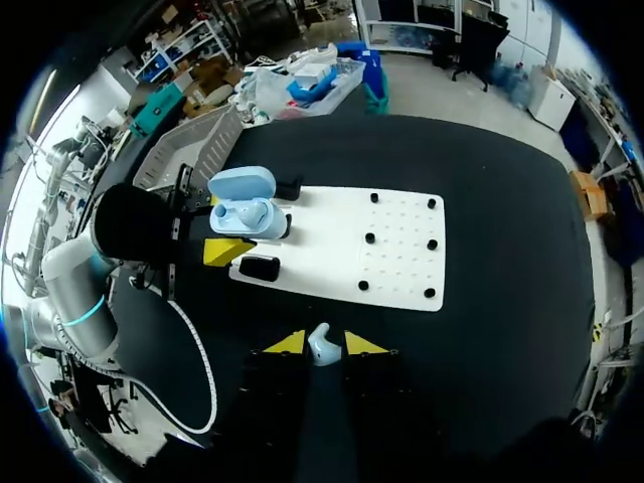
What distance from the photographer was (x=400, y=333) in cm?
23.1

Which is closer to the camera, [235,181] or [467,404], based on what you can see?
[235,181]

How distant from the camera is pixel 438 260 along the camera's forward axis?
24.0cm

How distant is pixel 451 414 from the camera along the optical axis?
178mm

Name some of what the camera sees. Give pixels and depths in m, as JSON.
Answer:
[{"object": "case", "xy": [248, 206], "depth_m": 0.116}]

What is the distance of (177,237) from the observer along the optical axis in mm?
169

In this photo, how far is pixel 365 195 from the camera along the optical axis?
11.44 inches

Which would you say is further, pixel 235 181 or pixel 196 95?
pixel 196 95

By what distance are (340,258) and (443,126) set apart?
0.334m

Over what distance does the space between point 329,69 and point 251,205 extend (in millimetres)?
765

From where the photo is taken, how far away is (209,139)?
13.04 inches

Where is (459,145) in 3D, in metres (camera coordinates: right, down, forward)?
(0.242, -0.196, 0.295)

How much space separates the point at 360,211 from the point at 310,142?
0.623ft

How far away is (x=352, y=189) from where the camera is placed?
29.9 cm

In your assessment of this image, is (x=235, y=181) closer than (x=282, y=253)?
Yes

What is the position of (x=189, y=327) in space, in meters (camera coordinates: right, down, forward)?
(-0.236, 0.129, 0.295)

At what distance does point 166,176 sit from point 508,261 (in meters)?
0.829

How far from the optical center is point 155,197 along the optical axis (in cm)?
15.5
